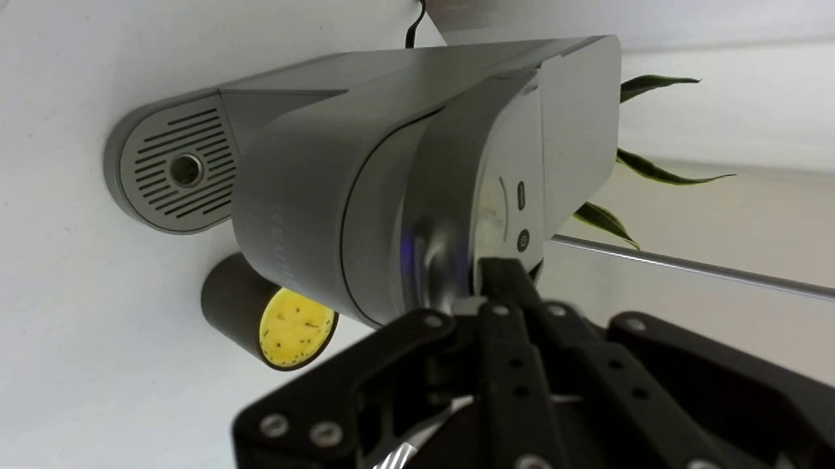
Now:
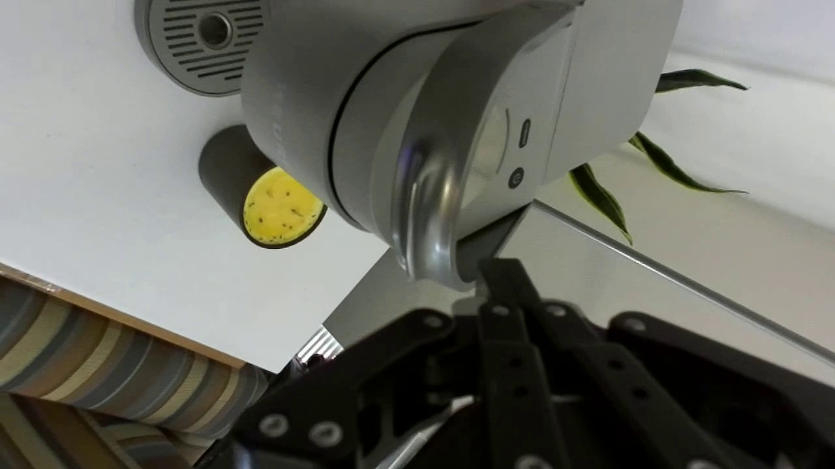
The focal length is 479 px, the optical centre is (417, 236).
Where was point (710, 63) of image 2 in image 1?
[651, 58]
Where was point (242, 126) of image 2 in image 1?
[238, 255]
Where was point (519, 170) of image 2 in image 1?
[524, 233]
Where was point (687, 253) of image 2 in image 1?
[689, 236]
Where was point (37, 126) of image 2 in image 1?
[32, 319]
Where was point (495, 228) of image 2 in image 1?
hidden
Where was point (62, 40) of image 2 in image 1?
[40, 228]
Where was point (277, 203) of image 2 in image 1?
[290, 322]
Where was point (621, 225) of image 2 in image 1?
[623, 234]
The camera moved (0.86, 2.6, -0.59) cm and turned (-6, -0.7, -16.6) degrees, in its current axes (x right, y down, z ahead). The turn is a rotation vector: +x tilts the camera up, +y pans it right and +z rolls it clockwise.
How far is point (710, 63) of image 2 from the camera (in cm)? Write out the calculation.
In image 1: (651, 58)
Lens distortion: small
With the camera's turn undone = (651, 58) rotated by (6, 0.7, 16.6) degrees = (718, 78)
Shift in y = 78 - 63 = 15 px
Pixels from centre = 78 - 236 = -158 px
Depth = (focal length * move down - pixels from centre * move ahead) / shift = (479 * 2.6 - (-158) * (-0.59)) / 15 = (1245.4 - 93.22) / 15 = 1152.18 / 15 = 76.8 cm
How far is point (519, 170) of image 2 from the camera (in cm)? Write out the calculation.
In image 1: (524, 233)
Lens distortion: small
With the camera's turn undone = (524, 233) rotated by (6, 0.7, 16.6) degrees = (534, 215)
Shift in y = 215 - 170 = 45 px
Pixels from centre = 215 - 236 = -21 px
Depth = (focal length * move down - pixels from centre * move ahead) / shift = (479 * 2.6 - (-21) * (-0.59)) / 45 = (1245.4 - 12.39) / 45 = 1233.01 / 45 = 27.4 cm
